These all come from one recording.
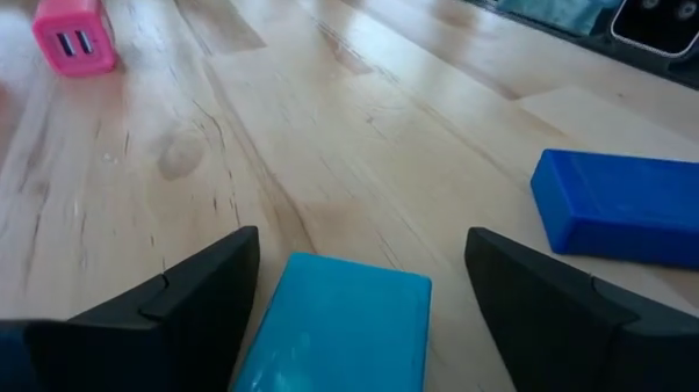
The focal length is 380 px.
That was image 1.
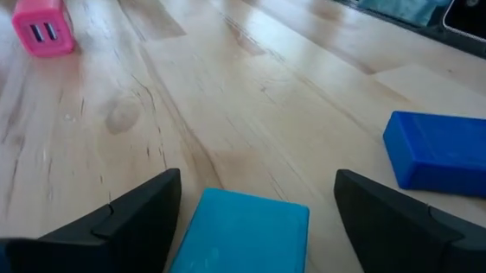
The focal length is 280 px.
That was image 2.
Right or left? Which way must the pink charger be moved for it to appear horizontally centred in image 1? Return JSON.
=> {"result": "right"}
